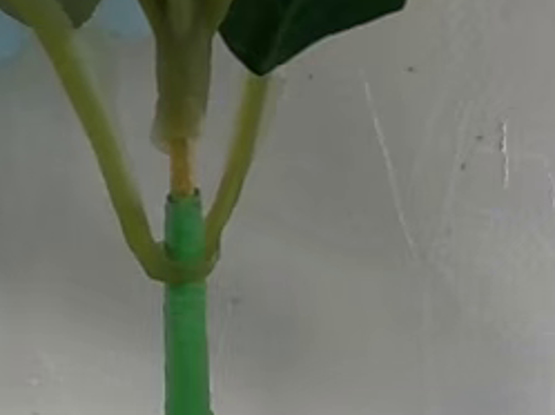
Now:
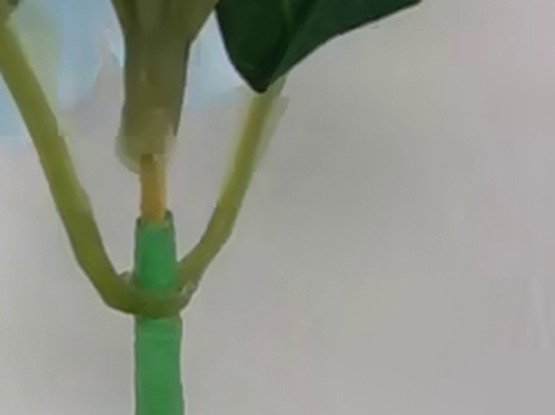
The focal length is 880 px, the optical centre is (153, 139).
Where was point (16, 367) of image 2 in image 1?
out of view
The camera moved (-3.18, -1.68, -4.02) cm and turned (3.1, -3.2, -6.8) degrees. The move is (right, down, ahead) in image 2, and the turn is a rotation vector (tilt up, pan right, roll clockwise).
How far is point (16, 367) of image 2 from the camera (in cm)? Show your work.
Same point in image 1: out of view, so can't triangulate
Depth ≈ 17.8 cm
